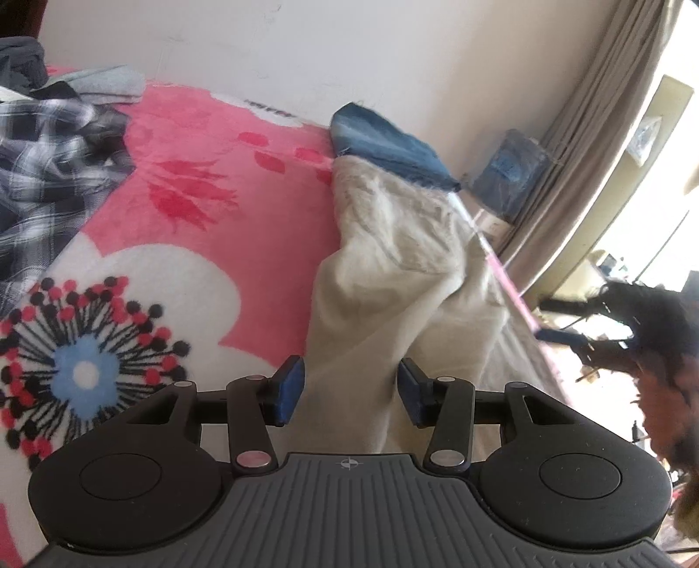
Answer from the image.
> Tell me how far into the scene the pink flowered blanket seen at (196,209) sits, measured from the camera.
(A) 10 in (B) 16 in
A
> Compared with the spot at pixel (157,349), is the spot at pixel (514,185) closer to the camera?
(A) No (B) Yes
A
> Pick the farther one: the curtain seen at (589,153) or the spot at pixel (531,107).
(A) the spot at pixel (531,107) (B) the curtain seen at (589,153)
A
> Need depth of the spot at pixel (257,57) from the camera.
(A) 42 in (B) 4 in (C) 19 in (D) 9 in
A
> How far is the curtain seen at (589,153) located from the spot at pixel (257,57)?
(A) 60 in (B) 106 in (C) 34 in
A
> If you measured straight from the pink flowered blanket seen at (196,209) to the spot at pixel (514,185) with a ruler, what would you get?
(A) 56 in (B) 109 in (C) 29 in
A
